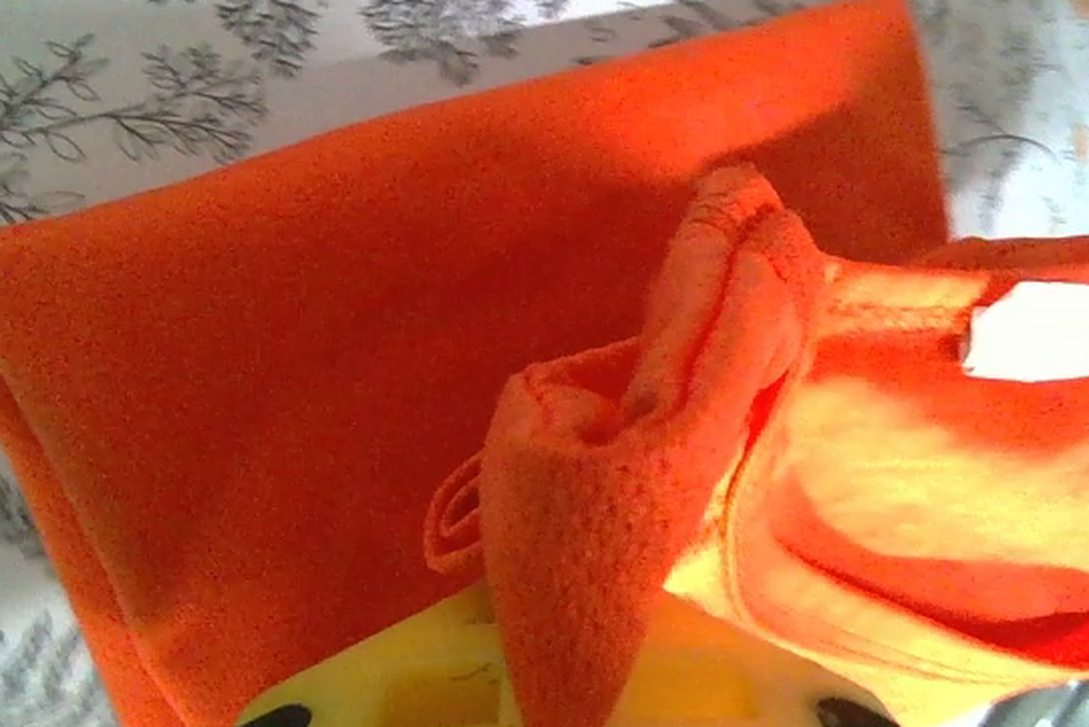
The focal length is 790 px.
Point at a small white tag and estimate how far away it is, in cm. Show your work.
Pixel: (1051, 331)
Opposite edges: (1038, 282), (1038, 381)
Span in pixels = 381 - 282 = 99 px
Real span: about 1.8 cm
Distance from the camera = focal length * real span / span in pixels = 790 * 1.8 / 99 = 14.4 cm
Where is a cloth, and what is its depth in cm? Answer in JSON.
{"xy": [232, 371], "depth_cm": 11.6}
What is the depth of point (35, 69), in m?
0.11
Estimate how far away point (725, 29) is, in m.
0.19
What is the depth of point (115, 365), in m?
0.11
